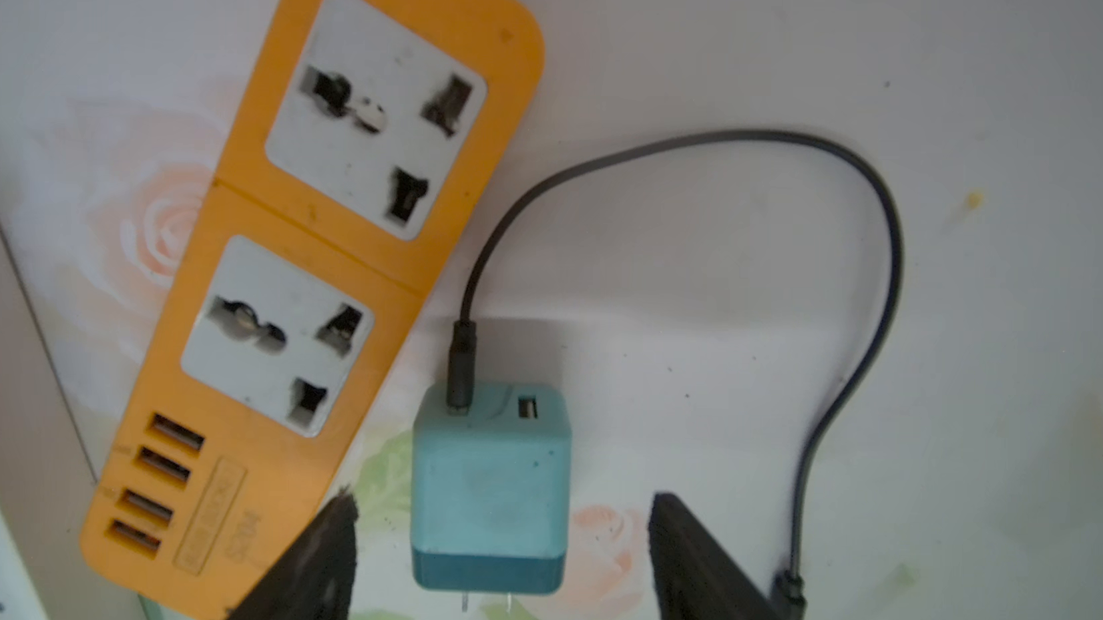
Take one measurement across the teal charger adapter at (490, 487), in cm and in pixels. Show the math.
Physical size ≈ 3.9 cm
Edge pixels: (412, 485), (568, 490)
Size in pixels = sqrt((568 - 412)^2 + (490 - 485)^2) = 156 px
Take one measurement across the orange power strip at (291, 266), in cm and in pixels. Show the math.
Physical size ≈ 5.0 cm
Edge pixels: (194, 226), (416, 318)
Size in pixels = sqrt((416 - 194)^2 + (318 - 226)^2) = 240 px
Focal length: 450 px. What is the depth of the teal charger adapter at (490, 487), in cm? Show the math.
Distance from the camera = focal length * physical size / size in pixels = 450 * 3.9 / 156 = 11.2 cm
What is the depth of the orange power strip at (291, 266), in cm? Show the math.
Distance from the camera = focal length * physical size / size in pixels = 450 * 5.0 / 240 = 9.4 cm
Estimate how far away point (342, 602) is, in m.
0.086
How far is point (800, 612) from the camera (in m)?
0.143
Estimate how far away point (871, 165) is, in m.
0.118
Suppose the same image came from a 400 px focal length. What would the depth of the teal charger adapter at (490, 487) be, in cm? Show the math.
Distance from the camera = focal length * physical size / size in pixels = 400 * 3.9 / 156 = 10.0 cm
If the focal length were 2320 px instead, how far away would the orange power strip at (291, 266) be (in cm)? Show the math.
Distance from the camera = focal length * physical size / size in pixels = 2320 * 5.0 / 240 = 48.3 cm
